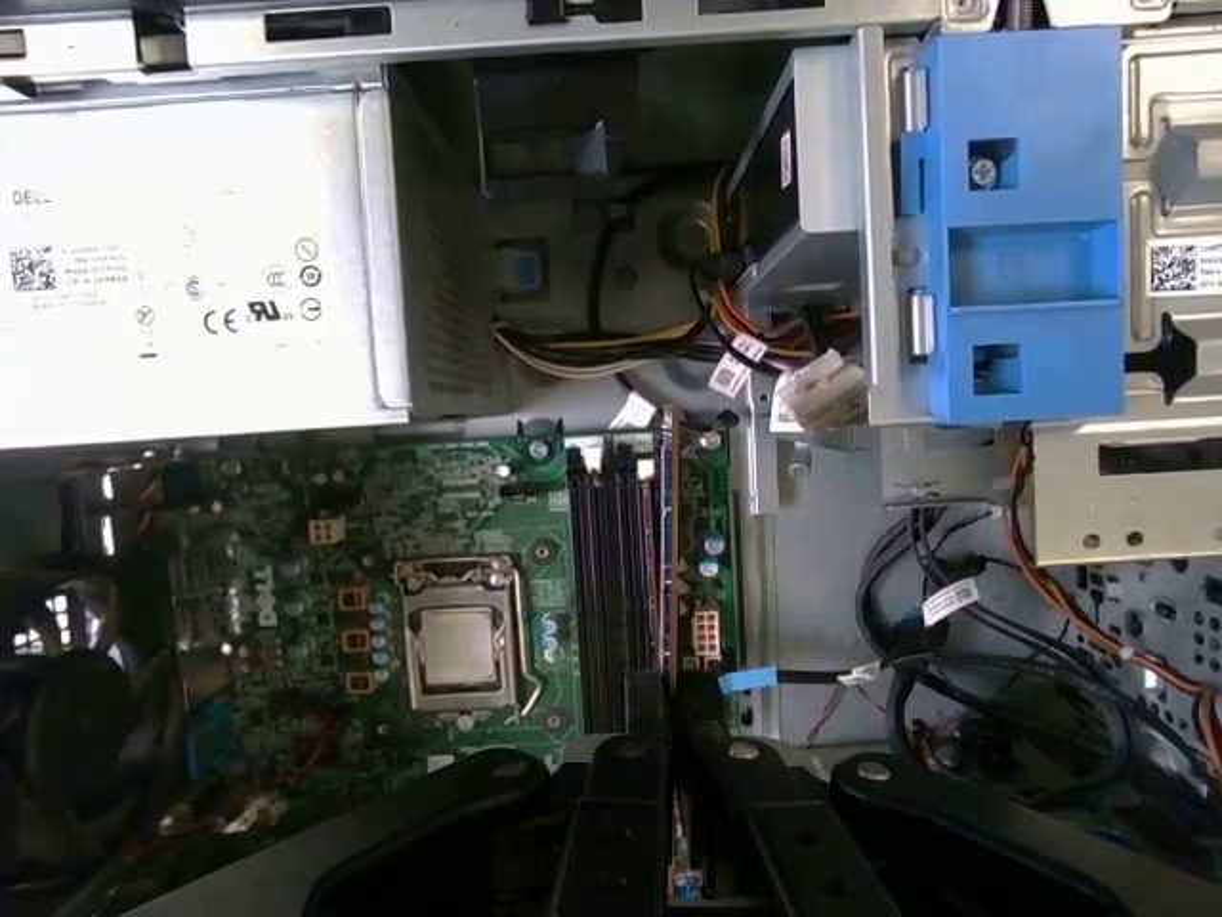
Is the blue drive bracket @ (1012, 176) farther from the right or left edge of the photo?
left
Suppose the robot picks up the processor socket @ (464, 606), then the blue drive bracket. Which way does its hand move between the picks, left or right?
right
If the camera's far clipping plane were pulled steadily inward, which of the blue drive bracket or the processor socket would get clipped first?
the processor socket
